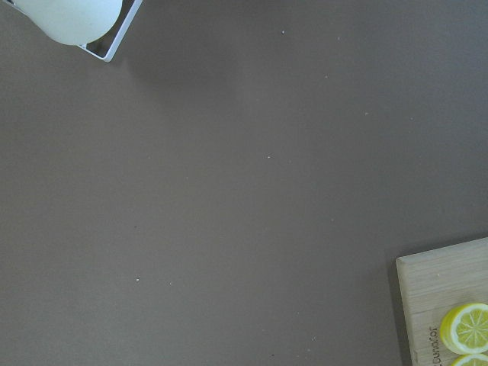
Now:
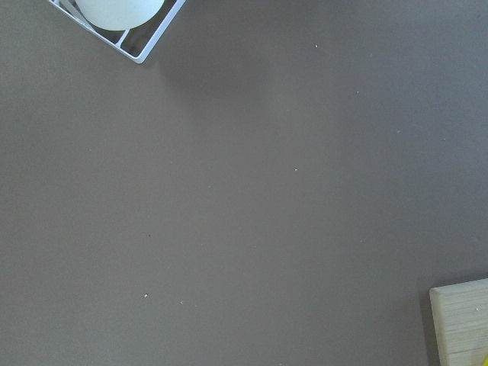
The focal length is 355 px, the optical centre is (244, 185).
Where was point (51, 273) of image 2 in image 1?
[49, 266]
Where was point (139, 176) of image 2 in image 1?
[119, 173]
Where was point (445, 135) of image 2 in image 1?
[412, 114]
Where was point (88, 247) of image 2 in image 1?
[80, 241]
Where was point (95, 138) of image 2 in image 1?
[73, 139]
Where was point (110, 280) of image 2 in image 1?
[103, 269]
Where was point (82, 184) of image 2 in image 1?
[67, 184]
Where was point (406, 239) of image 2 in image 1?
[374, 215]
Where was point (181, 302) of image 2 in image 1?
[171, 284]
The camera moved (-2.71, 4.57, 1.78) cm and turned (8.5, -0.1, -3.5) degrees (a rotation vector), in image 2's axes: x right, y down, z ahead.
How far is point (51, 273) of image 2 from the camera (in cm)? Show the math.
Match in image 1: (49, 266)
Lens distortion: small
Without the rotation = (49, 266) rotated by (-8.5, 0.1, 3.5) degrees = (35, 311)
Parallax in y = 311 - 273 = 38 px
Pixels from centre = 311 - 185 = 126 px
Depth = (focal length · move down - pixels from centre · move ahead) / parallax = (355 · 4.57 - 126 · 1.78) / 38 = (1622.35 - 224.28) / 38 = 1398.07 / 38 = 36.8 cm
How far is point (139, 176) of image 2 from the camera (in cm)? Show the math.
Match in image 1: (119, 173)
Lens distortion: small
Without the rotation = (119, 173) rotated by (-8.5, 0.1, 3.5) degrees = (119, 218)
Parallax in y = 218 - 176 = 42 px
Pixels from centre = 218 - 185 = 33 px
Depth = (focal length · move down - pixels from centre · move ahead) / parallax = (355 · 4.57 - 33 · 1.78) / 42 = (1622.35 - 58.74) / 42 = 1563.61 / 42 = 37.2 cm
